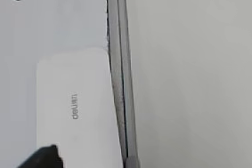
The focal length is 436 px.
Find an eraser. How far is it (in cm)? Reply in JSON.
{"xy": [79, 121], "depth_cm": 34.7}
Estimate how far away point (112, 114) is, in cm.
34.7
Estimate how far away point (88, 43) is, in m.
0.401
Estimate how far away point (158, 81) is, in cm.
39.8
